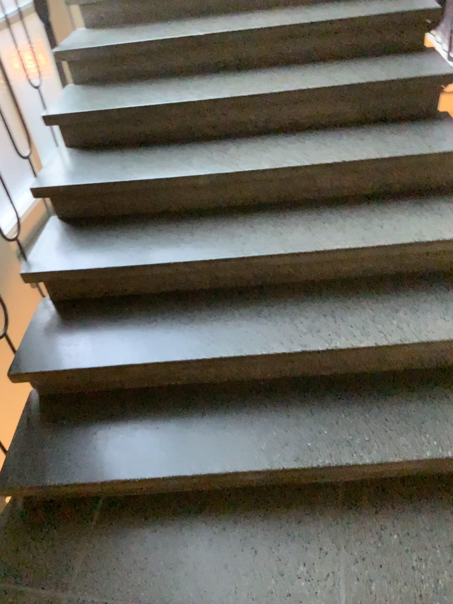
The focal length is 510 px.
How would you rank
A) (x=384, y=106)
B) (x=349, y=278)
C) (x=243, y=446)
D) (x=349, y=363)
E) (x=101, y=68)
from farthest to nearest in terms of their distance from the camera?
1. (x=101, y=68)
2. (x=384, y=106)
3. (x=349, y=278)
4. (x=349, y=363)
5. (x=243, y=446)

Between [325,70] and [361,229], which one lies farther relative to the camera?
[325,70]

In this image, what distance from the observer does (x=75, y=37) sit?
7.23ft

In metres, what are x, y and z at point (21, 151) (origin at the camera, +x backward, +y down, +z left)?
(-2.49, -0.71, 1.01)

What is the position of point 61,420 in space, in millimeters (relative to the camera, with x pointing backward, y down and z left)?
(-1644, 405, 534)

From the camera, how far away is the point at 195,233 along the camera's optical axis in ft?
5.97

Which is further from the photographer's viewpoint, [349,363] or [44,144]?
[44,144]

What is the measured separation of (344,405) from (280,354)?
250 millimetres

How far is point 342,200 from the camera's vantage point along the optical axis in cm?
188

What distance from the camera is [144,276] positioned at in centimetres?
179

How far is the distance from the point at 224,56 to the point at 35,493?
71.9 inches

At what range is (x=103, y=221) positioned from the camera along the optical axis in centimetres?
198

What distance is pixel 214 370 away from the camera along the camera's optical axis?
5.35 feet

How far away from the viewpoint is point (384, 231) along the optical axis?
1687 mm

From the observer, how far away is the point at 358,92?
193 centimetres

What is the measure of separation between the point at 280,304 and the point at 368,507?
67 centimetres

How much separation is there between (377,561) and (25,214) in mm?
2290

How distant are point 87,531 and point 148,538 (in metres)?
0.19

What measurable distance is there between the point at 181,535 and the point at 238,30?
196cm

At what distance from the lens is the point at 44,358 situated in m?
1.65

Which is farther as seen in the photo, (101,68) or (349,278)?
(101,68)

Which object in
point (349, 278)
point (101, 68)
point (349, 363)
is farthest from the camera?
point (101, 68)

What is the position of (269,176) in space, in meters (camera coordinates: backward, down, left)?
(-1.87, -0.44, -0.16)
